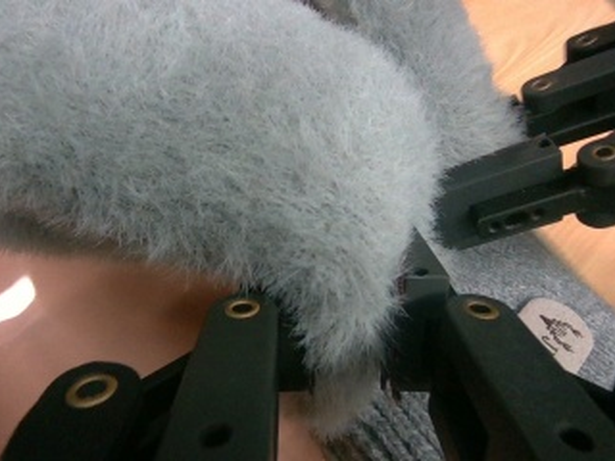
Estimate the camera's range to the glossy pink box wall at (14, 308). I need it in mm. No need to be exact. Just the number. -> 166
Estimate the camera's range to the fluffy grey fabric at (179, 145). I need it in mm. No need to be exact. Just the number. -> 73
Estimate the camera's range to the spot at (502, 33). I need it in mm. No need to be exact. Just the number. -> 383
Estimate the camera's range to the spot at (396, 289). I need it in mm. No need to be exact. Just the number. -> 80
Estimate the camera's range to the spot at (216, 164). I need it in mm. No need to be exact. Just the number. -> 73
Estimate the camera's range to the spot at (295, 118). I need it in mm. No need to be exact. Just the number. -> 76
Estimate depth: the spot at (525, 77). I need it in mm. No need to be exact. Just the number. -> 363
